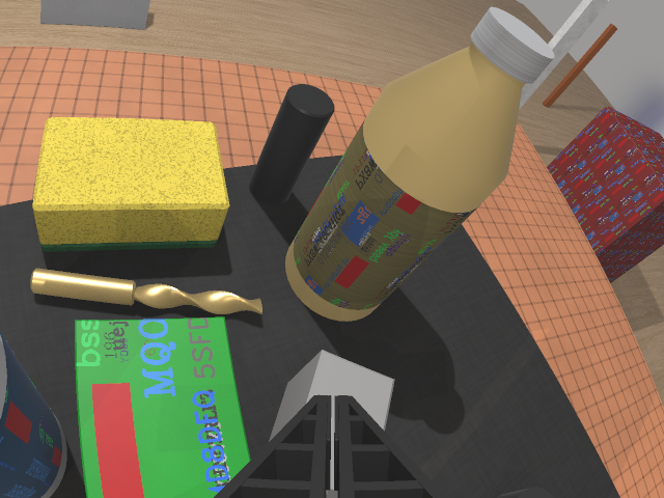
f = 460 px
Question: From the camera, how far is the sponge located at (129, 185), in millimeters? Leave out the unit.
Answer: 205

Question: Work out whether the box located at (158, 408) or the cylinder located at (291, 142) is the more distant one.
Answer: cylinder

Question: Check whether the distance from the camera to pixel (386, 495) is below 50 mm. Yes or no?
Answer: No.

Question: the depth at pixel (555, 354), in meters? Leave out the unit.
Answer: 0.315

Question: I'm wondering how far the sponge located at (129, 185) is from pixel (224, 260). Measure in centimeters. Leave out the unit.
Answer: 6.9

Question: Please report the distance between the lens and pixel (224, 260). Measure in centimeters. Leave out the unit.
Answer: 24.8

